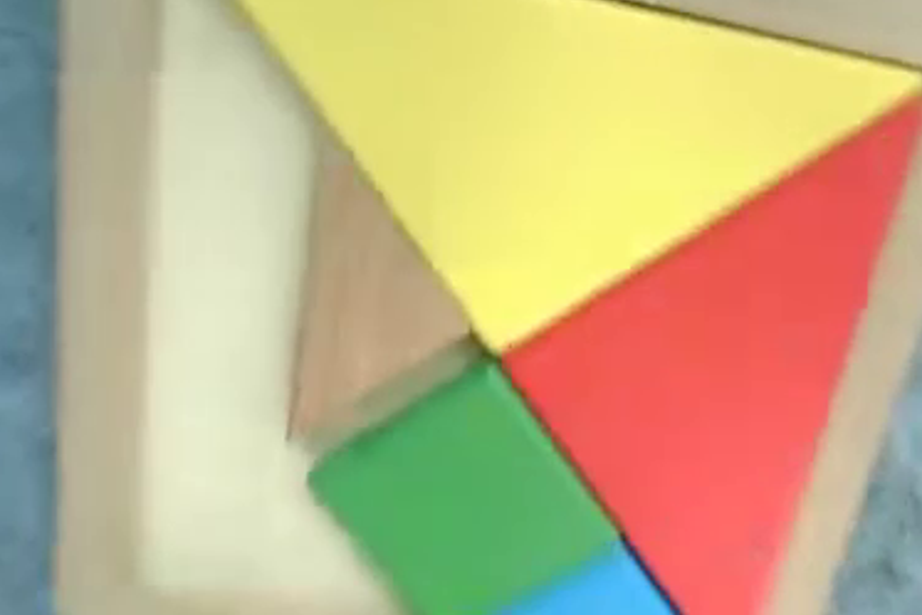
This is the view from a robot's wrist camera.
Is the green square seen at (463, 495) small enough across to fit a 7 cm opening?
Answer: yes
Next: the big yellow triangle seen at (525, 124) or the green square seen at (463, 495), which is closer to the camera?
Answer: Looking at the big yellow triangle seen at (525, 124) and the green square seen at (463, 495), the camera sits closer to the big yellow triangle.
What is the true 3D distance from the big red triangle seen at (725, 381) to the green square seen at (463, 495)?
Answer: As the crow flies, the big red triangle seen at (725, 381) to the green square seen at (463, 495) is 4 cm.
